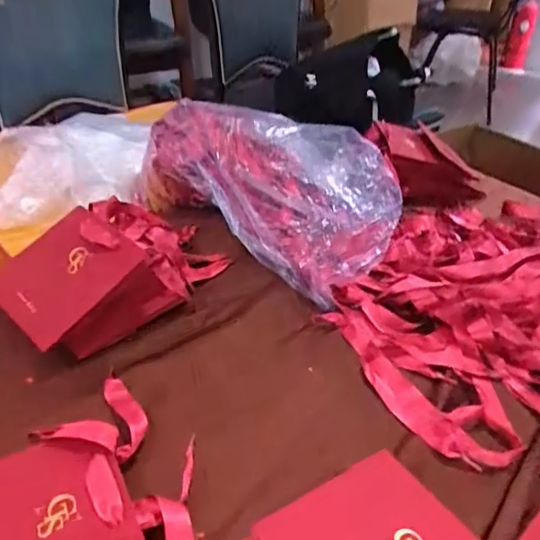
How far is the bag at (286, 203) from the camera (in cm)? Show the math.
Opposite edges: (158, 119), (385, 252)
Actual span ≈ 36.6 cm
Span in the image = √((385 - 158)² + (252 - 119)²) = 263 px
Focal length ≈ 520 px
Distance from the camera = focal length × actual span / span in the image = 520 × 36.6 / 263 = 72.4 cm
